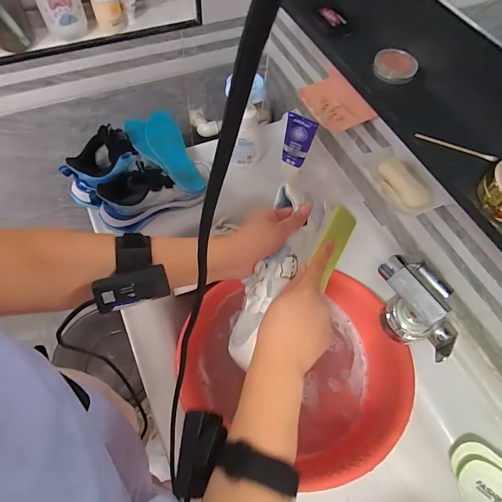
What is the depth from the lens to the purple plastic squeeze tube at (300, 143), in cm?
66.8
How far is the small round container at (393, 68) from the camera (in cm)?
45.9
